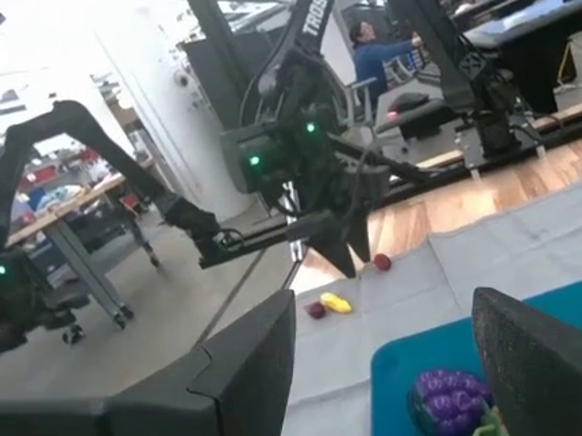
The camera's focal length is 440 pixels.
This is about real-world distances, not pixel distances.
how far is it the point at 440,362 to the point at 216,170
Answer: Close to 4.486m.
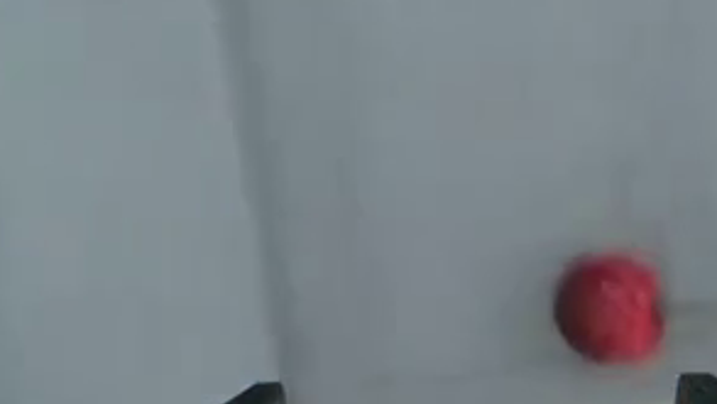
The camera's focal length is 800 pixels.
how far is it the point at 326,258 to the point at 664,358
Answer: Close to 0.078m.
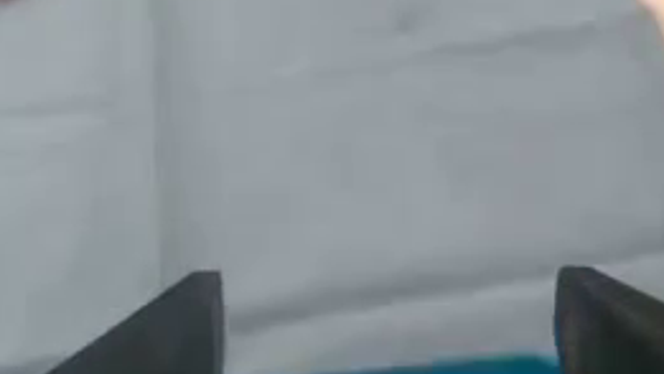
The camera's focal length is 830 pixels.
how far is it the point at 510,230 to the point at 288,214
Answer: Close to 0.078m.
